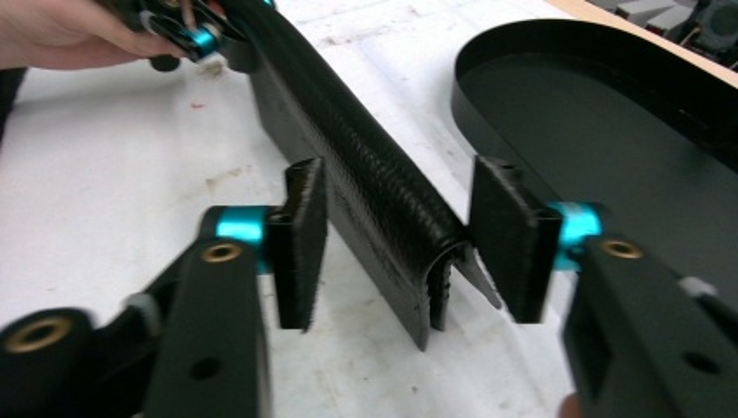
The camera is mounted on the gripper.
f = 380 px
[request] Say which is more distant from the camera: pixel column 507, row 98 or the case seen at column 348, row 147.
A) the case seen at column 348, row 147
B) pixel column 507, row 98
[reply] B
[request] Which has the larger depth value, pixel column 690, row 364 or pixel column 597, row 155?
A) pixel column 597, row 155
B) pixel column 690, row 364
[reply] A
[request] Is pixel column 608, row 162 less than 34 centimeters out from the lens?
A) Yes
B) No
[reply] A
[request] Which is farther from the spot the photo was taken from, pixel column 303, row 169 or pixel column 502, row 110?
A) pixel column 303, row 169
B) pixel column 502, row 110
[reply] B
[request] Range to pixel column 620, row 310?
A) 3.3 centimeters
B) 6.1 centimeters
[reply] B
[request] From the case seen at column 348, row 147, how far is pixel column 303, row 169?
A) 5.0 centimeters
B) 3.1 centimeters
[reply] A
